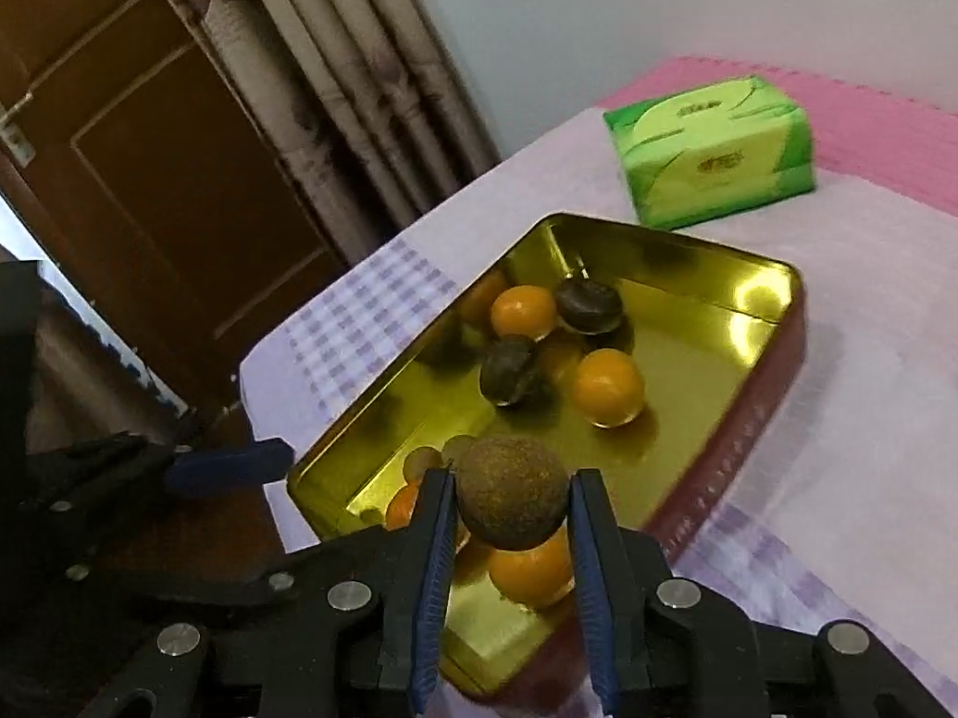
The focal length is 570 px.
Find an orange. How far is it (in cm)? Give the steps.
Position in the image: (608, 390)
Opposite edges: (585, 358), (631, 420)
Span in pixels = √((631 - 585)² + (420 - 358)²) = 77 px
Physical span ≈ 3.8 cm
Distance = focal length · physical span / span in pixels = 570 · 3.8 / 77 = 28.1 cm
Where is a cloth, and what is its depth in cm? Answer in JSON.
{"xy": [855, 482], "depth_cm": 21.0}
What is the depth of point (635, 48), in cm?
65.2
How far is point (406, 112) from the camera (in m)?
1.114
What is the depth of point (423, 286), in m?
0.450
